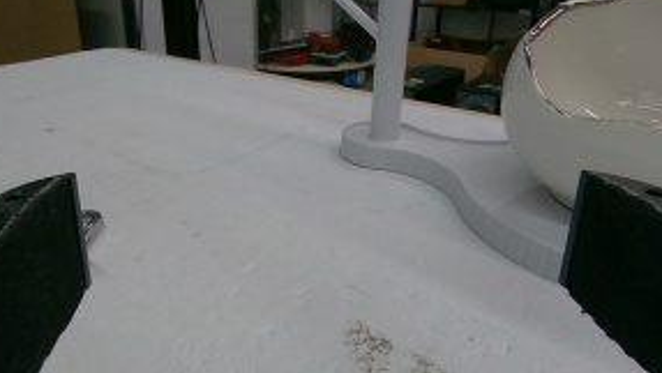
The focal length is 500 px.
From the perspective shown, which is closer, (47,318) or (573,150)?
(47,318)

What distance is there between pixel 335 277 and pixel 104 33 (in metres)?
1.809

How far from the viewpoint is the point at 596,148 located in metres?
0.220

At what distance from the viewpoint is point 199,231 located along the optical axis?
0.255 meters

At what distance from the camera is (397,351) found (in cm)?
18.7

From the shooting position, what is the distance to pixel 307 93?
48.9 centimetres

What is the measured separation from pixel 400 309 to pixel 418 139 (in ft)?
0.537

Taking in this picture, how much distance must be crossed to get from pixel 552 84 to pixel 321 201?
0.140 metres

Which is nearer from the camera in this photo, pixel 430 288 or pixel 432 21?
pixel 430 288

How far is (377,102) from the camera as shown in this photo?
1.114 ft

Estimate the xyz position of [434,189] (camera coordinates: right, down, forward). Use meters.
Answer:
(0.060, 0.002, 0.307)

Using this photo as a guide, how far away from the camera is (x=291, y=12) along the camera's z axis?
2.798m

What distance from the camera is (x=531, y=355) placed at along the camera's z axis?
0.190 m

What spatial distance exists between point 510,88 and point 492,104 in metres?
1.553

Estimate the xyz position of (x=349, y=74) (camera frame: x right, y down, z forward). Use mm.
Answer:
(98, -642, 2889)

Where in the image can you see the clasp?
(91, 226)

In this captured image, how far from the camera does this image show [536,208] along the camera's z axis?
262 mm

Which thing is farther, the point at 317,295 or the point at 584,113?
the point at 584,113
